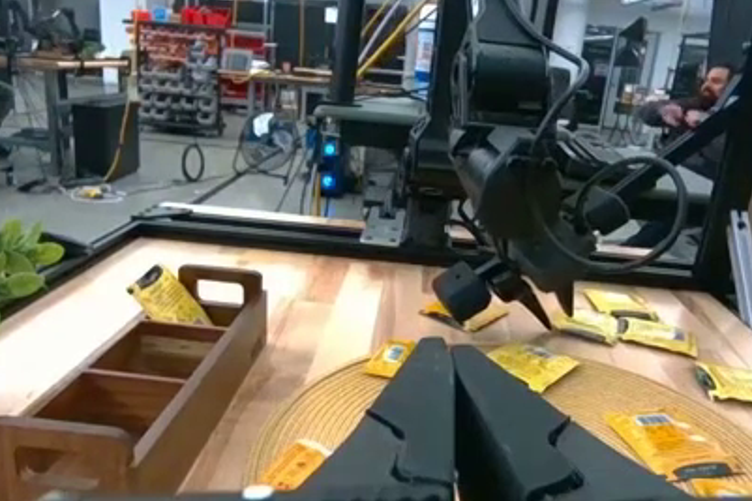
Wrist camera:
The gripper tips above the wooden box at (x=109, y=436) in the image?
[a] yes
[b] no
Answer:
a
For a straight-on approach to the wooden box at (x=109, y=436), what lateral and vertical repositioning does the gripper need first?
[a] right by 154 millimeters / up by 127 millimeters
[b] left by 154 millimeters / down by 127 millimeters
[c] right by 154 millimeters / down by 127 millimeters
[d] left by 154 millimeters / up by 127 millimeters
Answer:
b
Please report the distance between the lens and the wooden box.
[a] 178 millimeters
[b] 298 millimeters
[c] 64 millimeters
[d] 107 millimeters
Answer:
b
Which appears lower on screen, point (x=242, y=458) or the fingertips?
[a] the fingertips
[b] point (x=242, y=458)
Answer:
b
